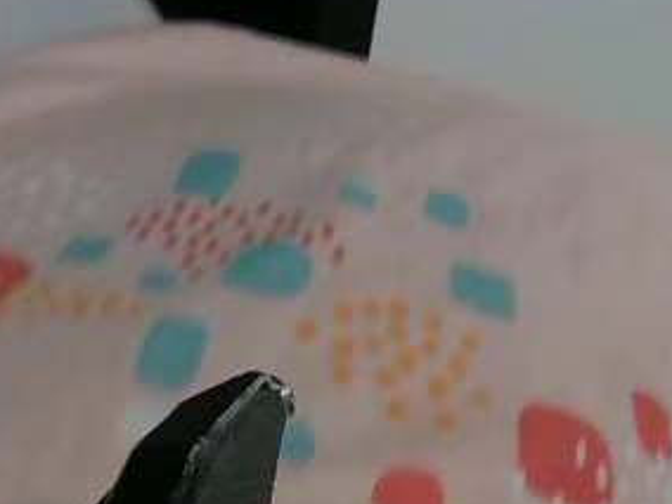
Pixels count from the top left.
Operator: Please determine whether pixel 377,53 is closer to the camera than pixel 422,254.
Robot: No.
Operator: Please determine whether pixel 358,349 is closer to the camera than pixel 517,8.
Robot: Yes.
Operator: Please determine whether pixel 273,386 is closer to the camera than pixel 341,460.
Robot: Yes.
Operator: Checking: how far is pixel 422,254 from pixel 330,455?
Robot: About 0.112 m.
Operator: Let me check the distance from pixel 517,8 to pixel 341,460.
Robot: About 0.407 m.
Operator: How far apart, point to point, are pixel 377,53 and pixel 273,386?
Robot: About 0.499 m.
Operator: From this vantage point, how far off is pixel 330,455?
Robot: About 0.264 m.
